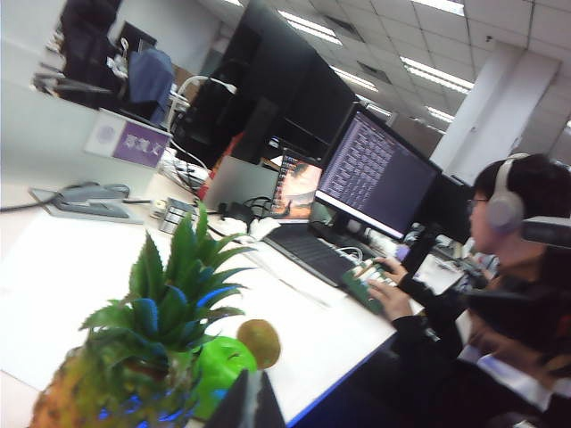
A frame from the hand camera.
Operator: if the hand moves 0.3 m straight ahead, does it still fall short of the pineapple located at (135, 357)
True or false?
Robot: False
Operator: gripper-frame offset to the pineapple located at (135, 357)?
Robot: 3.6 in left, 4.9 in down, 4.6 in forward
